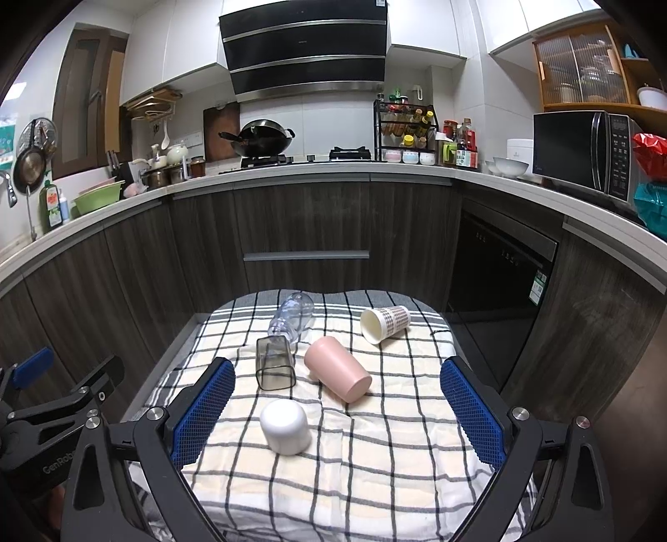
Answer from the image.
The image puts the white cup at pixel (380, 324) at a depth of 19.2 in.
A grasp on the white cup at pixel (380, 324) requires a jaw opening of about 2.4 in.
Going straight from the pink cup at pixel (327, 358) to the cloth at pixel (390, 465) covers 7.8 in.
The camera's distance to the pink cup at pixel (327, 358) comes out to 16.0 in.
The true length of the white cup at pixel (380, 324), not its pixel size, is 4.2 in.
